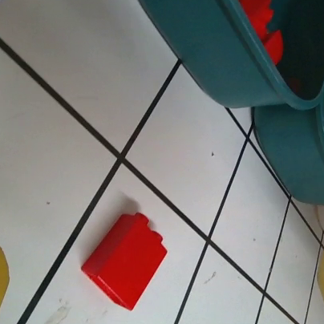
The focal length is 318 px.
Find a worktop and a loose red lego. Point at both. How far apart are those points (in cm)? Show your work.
Worktop: at (23, 113), depth ≈ 14.8 cm
Loose red lego: at (124, 260), depth ≈ 16.4 cm
Difference in the image plane ≈ 8.8 cm
Depth difference = 16.4 − 14.8 = 1.6 cm
Total distance = √(difference in the image plane² + depth difference²) = √(8.8² + 1.6²) = 8.9 cm
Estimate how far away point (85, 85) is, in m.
0.17
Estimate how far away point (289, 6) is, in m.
0.33
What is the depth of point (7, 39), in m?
0.14
